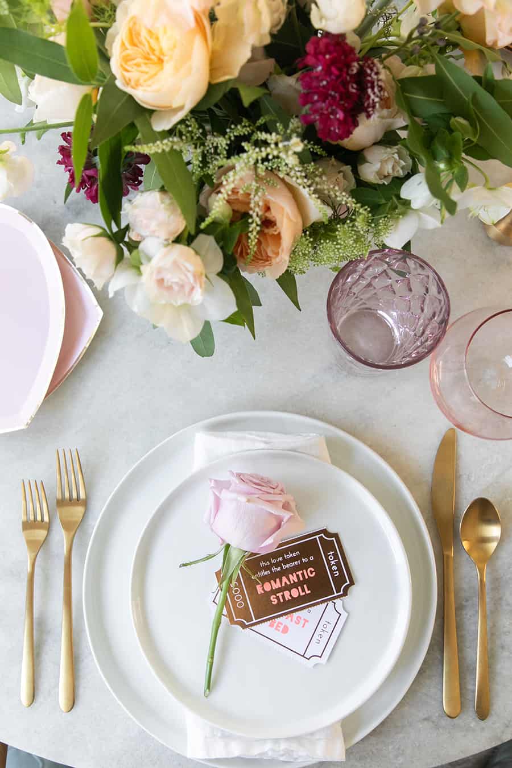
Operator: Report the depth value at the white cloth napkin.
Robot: Around 58.9 cm
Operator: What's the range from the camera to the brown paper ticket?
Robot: Around 60.7 cm
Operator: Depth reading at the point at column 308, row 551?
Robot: Around 61.0 cm
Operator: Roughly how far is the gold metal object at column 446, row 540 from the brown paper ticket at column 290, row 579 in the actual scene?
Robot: Around 13.0 cm
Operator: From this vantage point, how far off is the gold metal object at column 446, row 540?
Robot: Around 63.2 cm
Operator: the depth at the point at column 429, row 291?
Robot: Around 62.6 cm
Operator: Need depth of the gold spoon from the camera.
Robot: Around 62.9 cm
